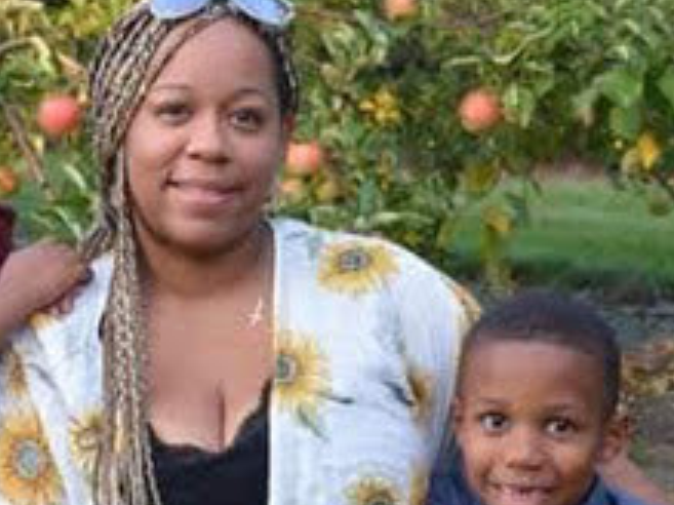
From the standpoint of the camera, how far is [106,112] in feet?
9.53

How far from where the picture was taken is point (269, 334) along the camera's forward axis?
2941mm

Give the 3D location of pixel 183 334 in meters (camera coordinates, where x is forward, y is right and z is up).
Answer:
(2.96, -0.20, -0.10)

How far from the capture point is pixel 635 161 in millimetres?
5065

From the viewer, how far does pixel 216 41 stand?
2.84 meters

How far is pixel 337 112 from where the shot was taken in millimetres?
4909

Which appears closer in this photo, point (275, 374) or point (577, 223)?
point (275, 374)

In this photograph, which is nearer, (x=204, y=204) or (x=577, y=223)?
(x=204, y=204)

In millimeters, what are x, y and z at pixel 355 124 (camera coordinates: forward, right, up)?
(4779, 38, 263)

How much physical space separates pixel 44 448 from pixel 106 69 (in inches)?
19.0

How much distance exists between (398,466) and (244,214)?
370 mm

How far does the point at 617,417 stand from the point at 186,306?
1.86 feet

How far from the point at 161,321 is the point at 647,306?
17.4 feet

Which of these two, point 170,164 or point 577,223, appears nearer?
point 170,164

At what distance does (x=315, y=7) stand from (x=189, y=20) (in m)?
2.00

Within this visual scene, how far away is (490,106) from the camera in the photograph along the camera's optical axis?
4.83m

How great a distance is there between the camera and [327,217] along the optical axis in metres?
4.57

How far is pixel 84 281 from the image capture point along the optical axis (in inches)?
117

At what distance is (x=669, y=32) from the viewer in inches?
183

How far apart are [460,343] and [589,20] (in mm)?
1754

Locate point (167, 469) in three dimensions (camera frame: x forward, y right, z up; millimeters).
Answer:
(2880, -212, -272)
